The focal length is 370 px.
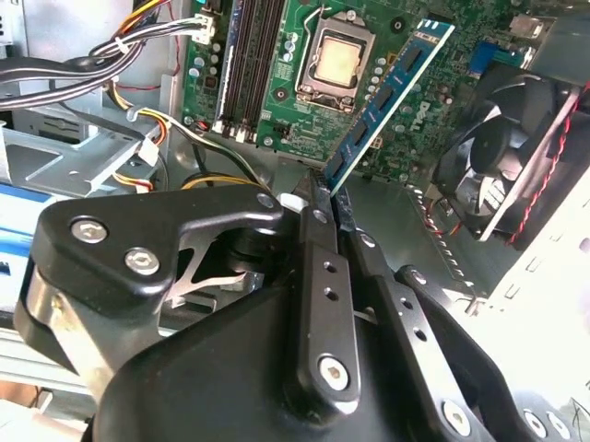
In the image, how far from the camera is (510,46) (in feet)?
0.910

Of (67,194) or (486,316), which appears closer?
(67,194)

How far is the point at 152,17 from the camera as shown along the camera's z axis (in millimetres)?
243

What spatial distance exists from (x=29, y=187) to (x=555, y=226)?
0.281 meters

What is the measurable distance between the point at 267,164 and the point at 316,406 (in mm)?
307

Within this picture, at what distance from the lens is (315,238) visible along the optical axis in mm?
112

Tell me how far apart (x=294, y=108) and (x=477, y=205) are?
169 mm

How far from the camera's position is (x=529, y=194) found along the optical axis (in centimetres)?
19.3

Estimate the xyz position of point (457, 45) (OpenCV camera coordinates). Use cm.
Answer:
(13.0, -13.7, 28.7)

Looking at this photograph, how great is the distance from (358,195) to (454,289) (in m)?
0.123

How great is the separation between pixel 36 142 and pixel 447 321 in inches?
10.48

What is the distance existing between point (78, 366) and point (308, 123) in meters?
0.281

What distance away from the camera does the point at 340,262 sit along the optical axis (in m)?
0.100

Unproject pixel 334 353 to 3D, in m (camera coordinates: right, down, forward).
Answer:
(0.008, 0.026, 0.069)

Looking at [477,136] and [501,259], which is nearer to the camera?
[501,259]

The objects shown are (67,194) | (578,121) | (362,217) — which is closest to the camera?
(578,121)

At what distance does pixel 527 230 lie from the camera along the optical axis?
0.200 metres

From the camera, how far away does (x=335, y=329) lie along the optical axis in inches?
2.96

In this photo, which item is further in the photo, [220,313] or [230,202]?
[230,202]

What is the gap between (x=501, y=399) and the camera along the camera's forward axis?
0.084m

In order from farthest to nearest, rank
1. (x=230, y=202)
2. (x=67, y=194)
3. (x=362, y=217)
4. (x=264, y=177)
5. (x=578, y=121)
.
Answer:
(x=264, y=177)
(x=362, y=217)
(x=67, y=194)
(x=578, y=121)
(x=230, y=202)

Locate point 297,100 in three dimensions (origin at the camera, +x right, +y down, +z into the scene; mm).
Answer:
(3, -101, 313)

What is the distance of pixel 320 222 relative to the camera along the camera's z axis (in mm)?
122
